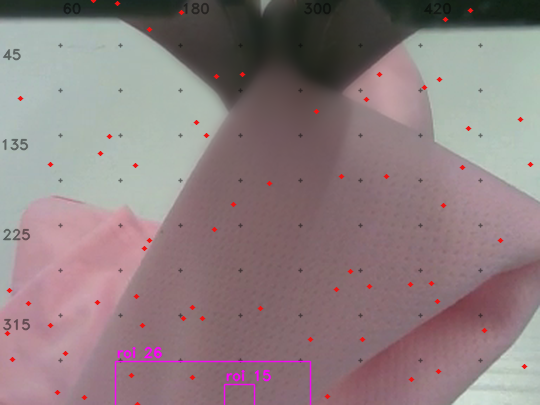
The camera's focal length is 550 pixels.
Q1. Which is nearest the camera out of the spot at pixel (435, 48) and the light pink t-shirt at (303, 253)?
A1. The light pink t-shirt at (303, 253)

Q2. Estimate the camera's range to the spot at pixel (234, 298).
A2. 12 cm

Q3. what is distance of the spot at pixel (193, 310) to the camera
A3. 12 cm

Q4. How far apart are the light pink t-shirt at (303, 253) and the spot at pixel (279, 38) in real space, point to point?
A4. 5 cm

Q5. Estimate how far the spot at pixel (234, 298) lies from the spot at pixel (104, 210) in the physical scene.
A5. 28 cm

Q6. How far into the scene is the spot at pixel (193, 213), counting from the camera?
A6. 13 cm

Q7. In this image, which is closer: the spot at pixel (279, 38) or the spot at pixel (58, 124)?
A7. The spot at pixel (279, 38)

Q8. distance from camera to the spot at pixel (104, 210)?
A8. 37 cm

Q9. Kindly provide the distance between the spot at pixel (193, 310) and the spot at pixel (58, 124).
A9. 40 cm

